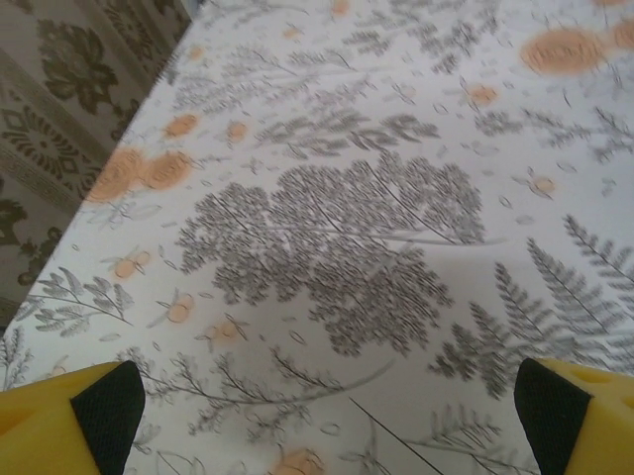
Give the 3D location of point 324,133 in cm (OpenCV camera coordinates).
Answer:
(0.2, -6.2, 22.6)

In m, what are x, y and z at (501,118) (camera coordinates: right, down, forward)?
(0.095, -0.063, 0.201)

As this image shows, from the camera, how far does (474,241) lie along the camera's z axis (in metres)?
0.170

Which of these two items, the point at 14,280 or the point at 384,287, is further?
the point at 14,280

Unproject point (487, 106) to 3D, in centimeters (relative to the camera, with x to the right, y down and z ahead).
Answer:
(9.0, -7.1, 20.7)

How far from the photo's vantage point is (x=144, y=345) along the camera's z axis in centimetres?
18.4

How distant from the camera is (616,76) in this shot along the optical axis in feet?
0.645

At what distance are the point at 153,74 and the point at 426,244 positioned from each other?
0.335m

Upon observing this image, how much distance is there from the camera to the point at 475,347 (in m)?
0.149

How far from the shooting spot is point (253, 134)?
0.791ft

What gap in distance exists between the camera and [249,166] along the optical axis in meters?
0.227

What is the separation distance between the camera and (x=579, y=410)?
0.071 m

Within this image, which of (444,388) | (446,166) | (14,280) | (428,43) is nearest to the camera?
(444,388)

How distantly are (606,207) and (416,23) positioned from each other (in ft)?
0.563

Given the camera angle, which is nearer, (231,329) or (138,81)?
(231,329)

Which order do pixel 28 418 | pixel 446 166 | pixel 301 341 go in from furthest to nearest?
pixel 446 166 → pixel 301 341 → pixel 28 418

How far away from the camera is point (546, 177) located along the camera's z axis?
0.177 m

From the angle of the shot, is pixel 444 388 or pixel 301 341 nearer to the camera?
pixel 444 388

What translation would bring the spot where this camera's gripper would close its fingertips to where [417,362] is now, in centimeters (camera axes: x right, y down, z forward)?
(3.6, 1.5, 5.7)

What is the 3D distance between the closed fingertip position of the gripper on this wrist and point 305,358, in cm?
7.1

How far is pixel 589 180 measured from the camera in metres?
0.172

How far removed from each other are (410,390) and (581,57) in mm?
200

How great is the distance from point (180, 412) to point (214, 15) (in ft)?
1.033

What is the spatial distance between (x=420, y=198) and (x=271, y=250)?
0.078 metres

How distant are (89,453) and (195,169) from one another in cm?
18.6

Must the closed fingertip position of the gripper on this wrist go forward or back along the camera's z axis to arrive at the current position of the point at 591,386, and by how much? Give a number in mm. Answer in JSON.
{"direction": "back", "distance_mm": 20}

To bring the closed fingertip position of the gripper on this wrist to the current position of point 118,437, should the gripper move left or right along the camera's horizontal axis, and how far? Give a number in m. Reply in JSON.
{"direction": "left", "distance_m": 0.047}
